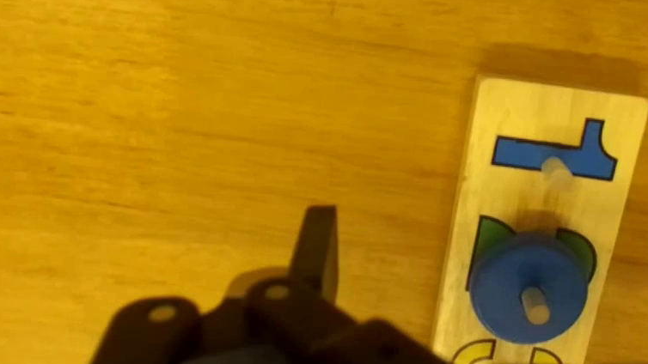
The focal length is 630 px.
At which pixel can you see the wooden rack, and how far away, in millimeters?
(532,104), 196 millimeters

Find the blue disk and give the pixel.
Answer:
[504,298]

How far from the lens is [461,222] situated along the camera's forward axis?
0.21m

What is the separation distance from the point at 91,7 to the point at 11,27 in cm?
2.8

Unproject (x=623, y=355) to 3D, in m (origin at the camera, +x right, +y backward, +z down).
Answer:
(0.112, -0.227, 0.065)

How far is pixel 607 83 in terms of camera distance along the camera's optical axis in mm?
195

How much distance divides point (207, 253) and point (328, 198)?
4.9 cm

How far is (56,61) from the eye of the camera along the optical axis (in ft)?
0.71

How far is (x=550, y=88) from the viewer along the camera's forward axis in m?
0.19

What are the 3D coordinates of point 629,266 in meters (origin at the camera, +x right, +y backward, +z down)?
(0.108, -0.215, 0.030)

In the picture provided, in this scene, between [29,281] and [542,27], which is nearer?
[542,27]

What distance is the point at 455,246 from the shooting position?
21.4 centimetres

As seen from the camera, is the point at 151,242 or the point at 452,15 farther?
the point at 151,242

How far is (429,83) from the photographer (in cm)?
20.2

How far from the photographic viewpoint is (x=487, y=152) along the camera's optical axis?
0.20 metres

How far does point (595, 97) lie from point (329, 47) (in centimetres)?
8.7

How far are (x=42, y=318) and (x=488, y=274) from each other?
0.17 meters

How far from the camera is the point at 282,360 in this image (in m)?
0.11

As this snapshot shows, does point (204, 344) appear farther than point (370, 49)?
No
